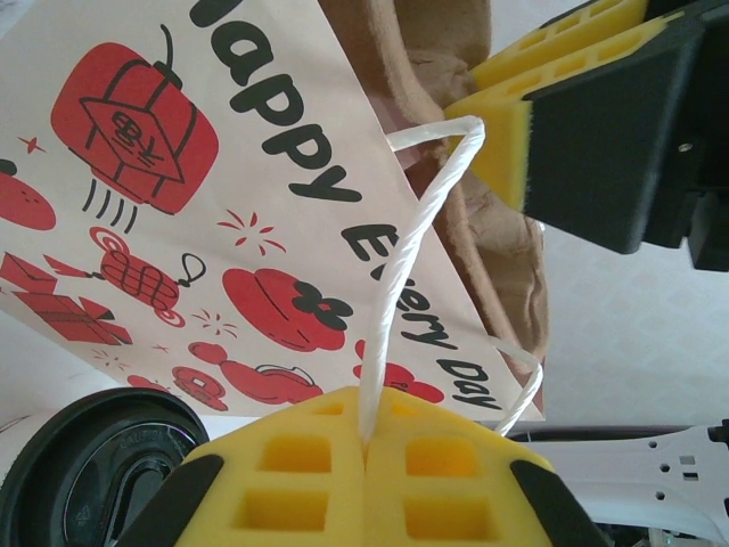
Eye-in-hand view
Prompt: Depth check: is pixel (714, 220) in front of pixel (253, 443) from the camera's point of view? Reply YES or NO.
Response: NO.

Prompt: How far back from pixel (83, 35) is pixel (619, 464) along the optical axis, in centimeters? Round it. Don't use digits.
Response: Twenty-one centimetres.

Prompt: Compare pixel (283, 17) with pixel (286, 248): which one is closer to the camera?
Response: Pixel (283, 17).

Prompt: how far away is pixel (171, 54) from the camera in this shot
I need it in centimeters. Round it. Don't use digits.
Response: Eleven centimetres.

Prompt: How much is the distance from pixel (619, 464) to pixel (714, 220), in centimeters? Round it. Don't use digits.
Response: Twenty-seven centimetres.

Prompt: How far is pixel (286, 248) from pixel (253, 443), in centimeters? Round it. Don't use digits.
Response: Nine centimetres.

